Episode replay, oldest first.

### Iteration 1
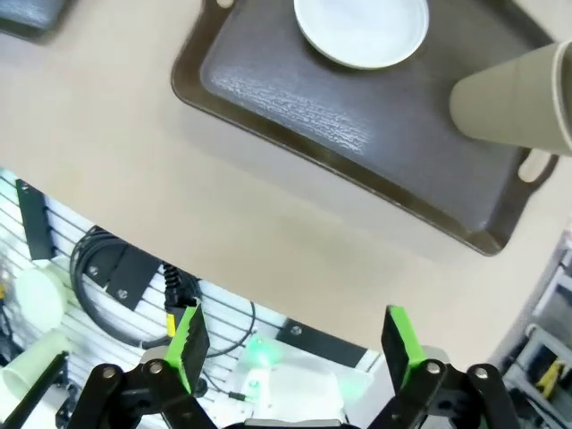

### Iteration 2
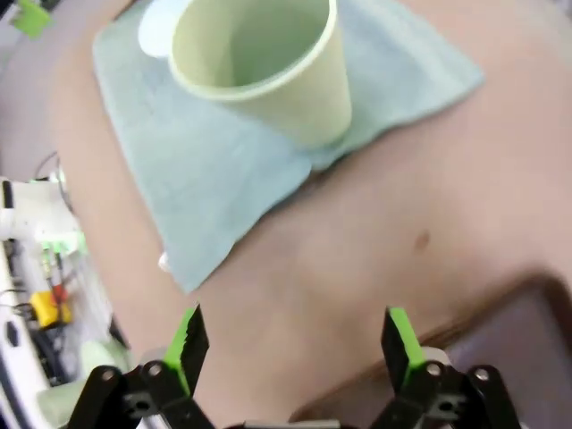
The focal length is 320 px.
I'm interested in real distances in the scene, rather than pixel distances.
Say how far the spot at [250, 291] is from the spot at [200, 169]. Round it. About 5 inches.
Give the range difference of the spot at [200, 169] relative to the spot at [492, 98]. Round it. About 3 inches.
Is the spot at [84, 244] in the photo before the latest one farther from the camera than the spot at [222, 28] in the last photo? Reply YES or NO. YES.
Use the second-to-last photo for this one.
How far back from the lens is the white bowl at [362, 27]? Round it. About 10 inches.
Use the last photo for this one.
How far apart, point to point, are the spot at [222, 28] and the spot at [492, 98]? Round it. About 9 inches.
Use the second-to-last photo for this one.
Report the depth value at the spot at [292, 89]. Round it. About 11 inches.
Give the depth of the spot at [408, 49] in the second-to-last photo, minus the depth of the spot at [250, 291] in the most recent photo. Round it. -3 inches.
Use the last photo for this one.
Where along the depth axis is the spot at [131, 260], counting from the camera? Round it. About 14 inches.
